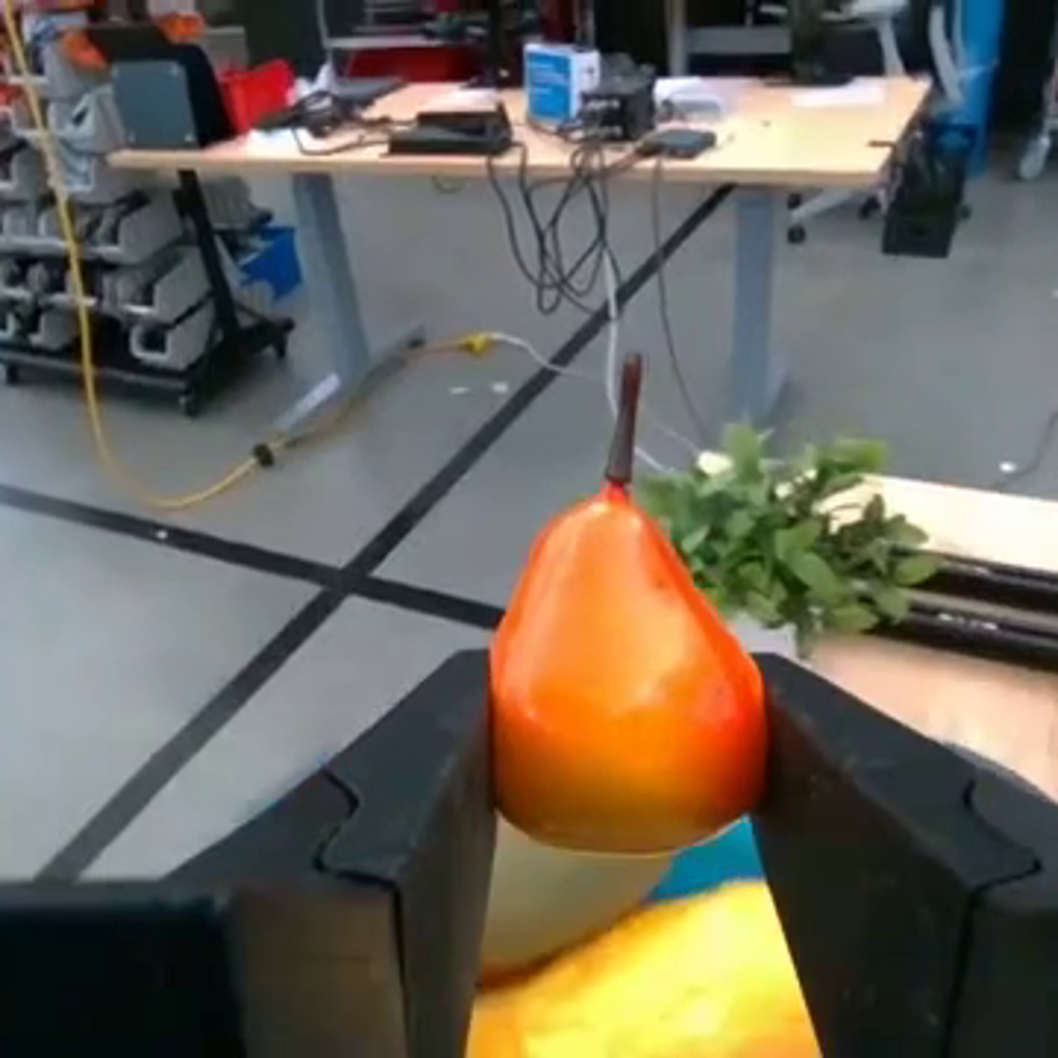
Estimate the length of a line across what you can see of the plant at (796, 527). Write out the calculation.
True size ≈ 12.5 cm
Endpoints: (732, 426), (861, 629)
Size in pixels = √((861 − 732)² + (629 − 426)²) = 241 px
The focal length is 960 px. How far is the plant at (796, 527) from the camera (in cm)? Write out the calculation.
Depth = focal length × true size / size in pixels = 960 × 12.5 / 241 = 49.8 cm
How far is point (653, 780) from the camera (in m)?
0.089
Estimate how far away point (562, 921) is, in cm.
22.9
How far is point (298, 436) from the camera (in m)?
2.668
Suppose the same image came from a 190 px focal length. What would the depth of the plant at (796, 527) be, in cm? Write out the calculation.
Depth = focal length × true size / size in pixels = 190 × 12.5 / 241 = 9.9 cm
